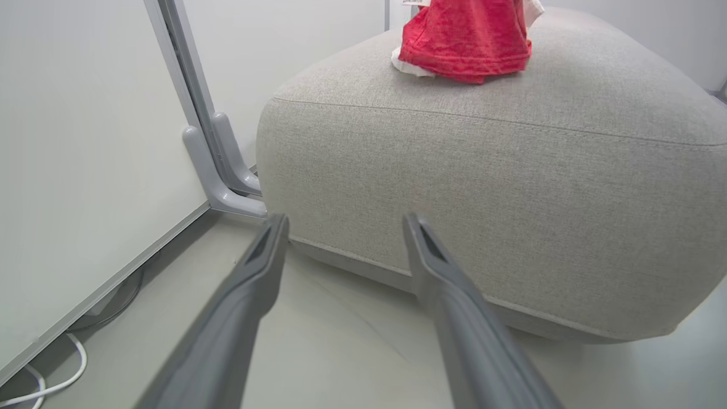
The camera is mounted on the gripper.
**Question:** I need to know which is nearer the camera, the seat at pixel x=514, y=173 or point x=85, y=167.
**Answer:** The seat at pixel x=514, y=173

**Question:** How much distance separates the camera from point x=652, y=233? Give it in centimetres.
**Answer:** ~25.4 cm

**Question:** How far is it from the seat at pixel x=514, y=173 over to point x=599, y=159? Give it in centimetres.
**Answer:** ~6.7 cm

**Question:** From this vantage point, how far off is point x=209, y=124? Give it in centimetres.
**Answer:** ~61.1 cm

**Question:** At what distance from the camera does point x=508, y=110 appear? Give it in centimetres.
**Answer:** ~28.6 cm

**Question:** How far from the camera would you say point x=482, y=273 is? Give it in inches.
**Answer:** ~13.8 in

